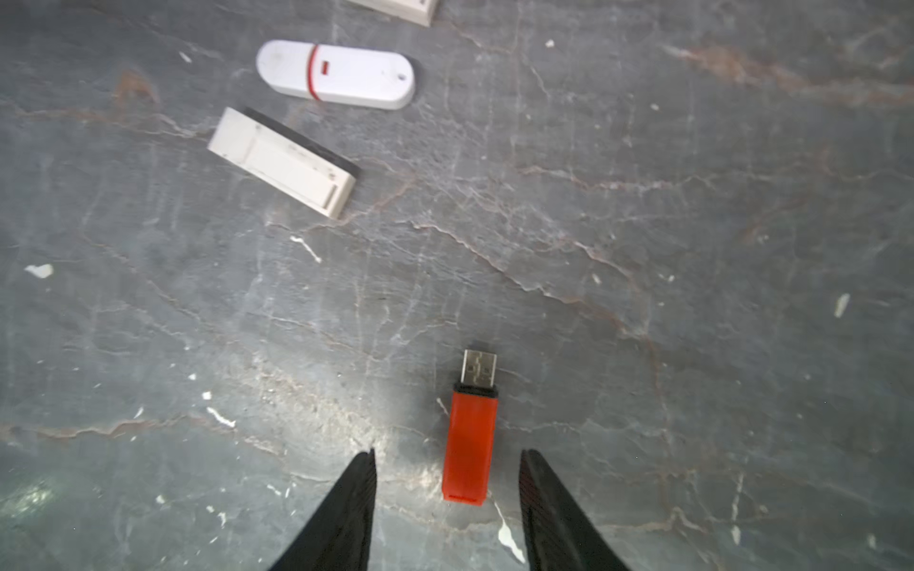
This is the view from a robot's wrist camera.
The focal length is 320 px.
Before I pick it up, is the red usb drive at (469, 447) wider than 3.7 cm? No
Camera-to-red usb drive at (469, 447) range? Approx. 11.9 cm
